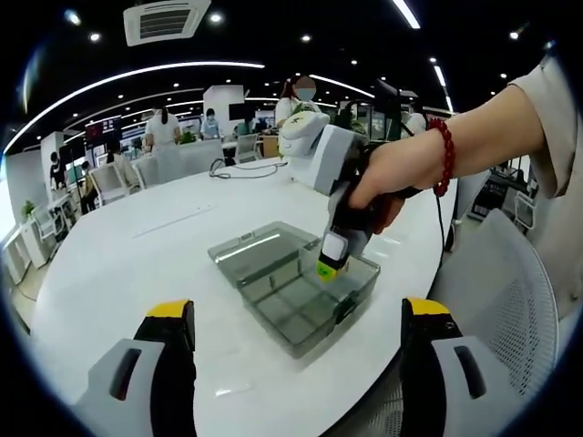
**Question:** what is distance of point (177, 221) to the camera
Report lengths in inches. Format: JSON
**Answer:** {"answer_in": 18.8}

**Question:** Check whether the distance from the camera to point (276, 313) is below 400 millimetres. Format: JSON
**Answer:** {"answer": true}

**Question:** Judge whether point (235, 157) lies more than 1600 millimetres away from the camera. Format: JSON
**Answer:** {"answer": true}

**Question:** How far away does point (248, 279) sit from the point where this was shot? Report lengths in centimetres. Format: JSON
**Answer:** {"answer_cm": 24.0}

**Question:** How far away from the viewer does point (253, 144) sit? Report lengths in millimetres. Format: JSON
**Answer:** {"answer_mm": 3013}

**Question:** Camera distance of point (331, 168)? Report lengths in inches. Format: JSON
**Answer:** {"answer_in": 6.3}

